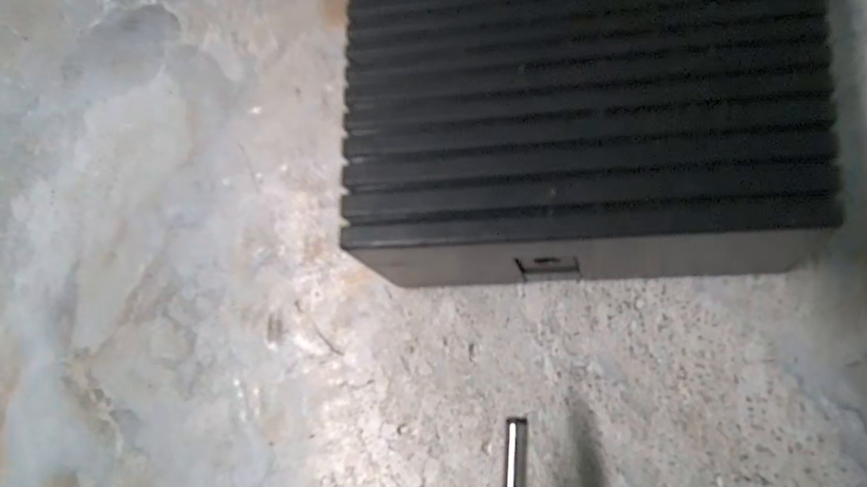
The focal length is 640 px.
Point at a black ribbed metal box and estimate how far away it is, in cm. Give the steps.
Location: (589, 81)
Edge pixels: (349, 20), (825, 20)
Span in the image = 825 − 349 = 476 px
Physical span ≈ 6.5 cm
Depth = focal length × physical span / span in the image = 640 × 6.5 / 476 = 8.7 cm
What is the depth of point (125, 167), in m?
0.13
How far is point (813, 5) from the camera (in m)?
0.08
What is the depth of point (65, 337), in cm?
12.5
